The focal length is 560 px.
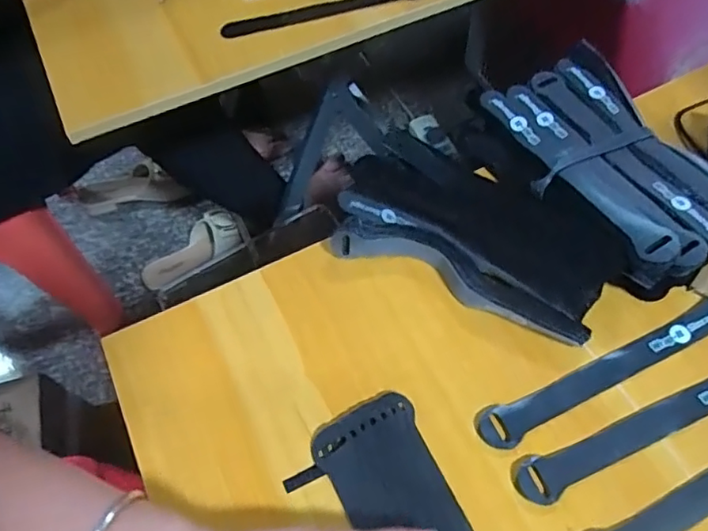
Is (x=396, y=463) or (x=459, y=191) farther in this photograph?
(x=459, y=191)

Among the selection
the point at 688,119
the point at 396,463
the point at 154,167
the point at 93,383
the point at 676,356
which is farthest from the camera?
the point at 154,167

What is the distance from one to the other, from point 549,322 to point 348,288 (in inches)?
5.76

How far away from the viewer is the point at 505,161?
44.4 cm

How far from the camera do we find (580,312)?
39.1 centimetres

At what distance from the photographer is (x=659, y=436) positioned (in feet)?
1.170

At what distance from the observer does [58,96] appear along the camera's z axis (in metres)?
0.599

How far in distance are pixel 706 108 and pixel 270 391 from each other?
484mm

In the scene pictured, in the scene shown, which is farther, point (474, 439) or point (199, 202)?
point (199, 202)

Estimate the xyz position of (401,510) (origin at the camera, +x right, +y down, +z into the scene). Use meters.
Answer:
(0.028, 0.146, 0.333)

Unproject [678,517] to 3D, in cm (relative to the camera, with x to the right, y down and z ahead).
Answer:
(19.3, 15.0, 33.0)

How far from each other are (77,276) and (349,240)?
0.629 m

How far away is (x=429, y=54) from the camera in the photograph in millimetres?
1346

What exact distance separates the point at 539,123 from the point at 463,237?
0.126 metres

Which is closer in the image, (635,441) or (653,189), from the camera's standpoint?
(635,441)

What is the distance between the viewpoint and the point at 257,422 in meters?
0.375

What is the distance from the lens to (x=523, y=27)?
1.277 meters

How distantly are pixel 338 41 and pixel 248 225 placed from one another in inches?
20.76

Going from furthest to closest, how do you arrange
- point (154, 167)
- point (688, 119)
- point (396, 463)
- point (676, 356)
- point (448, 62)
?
point (448, 62)
point (154, 167)
point (688, 119)
point (676, 356)
point (396, 463)

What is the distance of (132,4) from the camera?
23.77 inches

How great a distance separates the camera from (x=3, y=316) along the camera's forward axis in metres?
1.083

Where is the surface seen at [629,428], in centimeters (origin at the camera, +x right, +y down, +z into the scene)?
(17.8, 10.5, 35.9)

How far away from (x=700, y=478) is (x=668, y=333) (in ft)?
0.326
